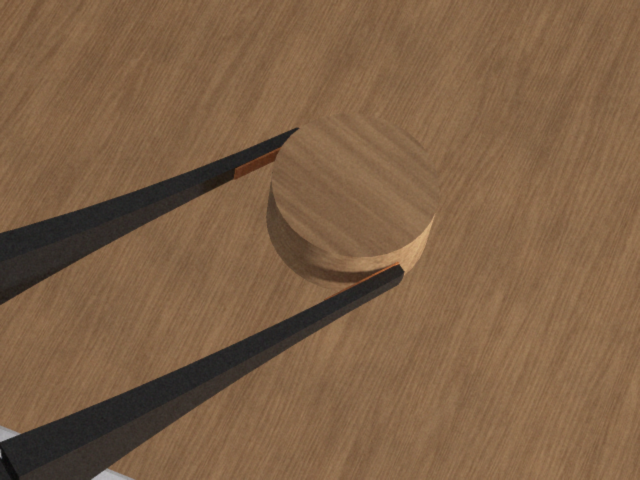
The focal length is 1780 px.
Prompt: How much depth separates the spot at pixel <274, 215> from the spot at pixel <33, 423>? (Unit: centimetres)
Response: Around 108 centimeters

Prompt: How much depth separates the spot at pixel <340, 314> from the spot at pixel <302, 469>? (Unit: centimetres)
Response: Around 105 centimeters

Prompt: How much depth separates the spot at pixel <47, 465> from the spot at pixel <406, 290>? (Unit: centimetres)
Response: Around 117 centimeters

